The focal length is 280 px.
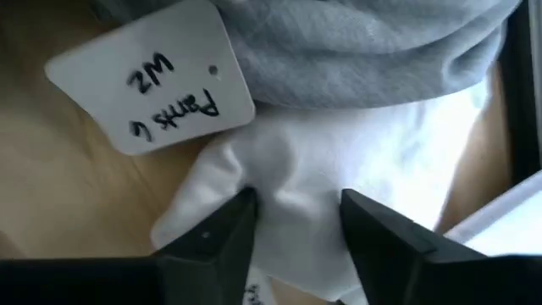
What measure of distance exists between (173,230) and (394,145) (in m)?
0.10

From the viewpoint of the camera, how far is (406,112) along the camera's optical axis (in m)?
0.12

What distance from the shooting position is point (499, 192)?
7.62 inches

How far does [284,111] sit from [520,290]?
0.07 m

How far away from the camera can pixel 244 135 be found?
0.10 metres

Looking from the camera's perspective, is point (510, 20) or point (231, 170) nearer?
point (231, 170)

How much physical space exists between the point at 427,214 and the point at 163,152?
13.1 centimetres

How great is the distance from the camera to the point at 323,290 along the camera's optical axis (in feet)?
0.36

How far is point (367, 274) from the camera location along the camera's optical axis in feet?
0.27

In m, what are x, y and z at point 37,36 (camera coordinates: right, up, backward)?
(-0.067, 0.033, -0.076)

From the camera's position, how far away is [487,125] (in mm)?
178

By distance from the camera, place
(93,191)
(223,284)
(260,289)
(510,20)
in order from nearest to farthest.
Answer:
(223,284) < (93,191) < (260,289) < (510,20)

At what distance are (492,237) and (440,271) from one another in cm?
14.1

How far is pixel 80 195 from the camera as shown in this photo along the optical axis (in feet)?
0.29

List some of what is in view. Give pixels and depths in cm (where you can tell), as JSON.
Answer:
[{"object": "handwritten paper tag", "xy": [157, 76]}, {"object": "soft cream-white garment", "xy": [340, 183], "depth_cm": 10.7}]

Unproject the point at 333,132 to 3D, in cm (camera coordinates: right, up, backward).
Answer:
(2.2, 0.8, -10.4)

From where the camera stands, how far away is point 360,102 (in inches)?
3.25

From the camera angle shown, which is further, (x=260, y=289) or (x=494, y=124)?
(x=494, y=124)
